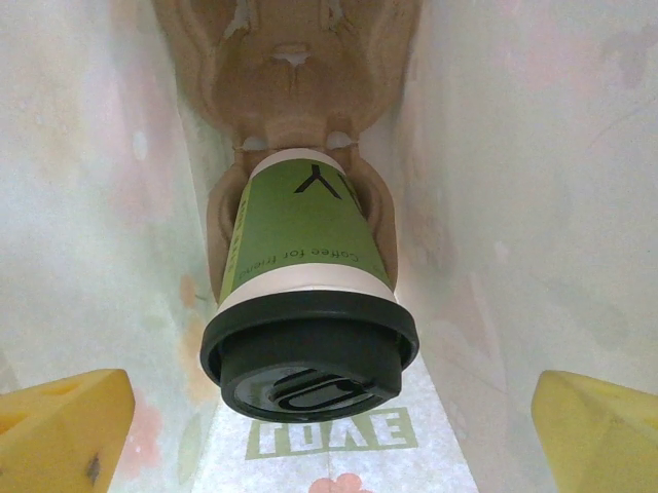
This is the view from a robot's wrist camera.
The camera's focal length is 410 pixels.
Of the spot at column 608, row 443 and the spot at column 327, row 103, the lower depth value goes to the spot at column 608, row 443.
In this image, the depth of the spot at column 336, row 332 is roughly 133 millimetres.
From where the picture was taken, the spot at column 368, row 273 is about 154 millimetres away.
The spot at column 395, row 318 appears at a camera distance of 139 millimetres.
The actual distance between the spot at column 368, row 273 and the spot at column 608, row 443 is close to 93 millimetres.
Straight-line distance, the spot at column 336, row 332 to the spot at column 605, row 446: 77 millimetres.
Along the camera's viewing axis, the spot at column 266, row 394 is 142 millimetres out.
